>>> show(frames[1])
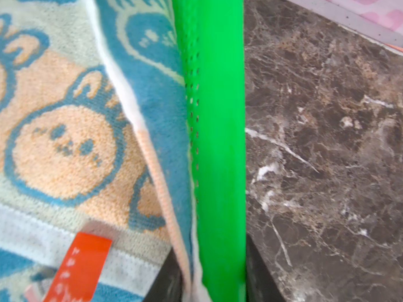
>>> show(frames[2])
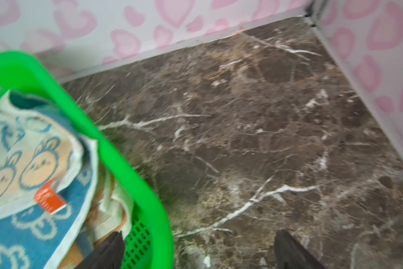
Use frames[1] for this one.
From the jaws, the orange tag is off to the left as seen in the photo.
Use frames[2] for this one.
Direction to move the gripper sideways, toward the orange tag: left.
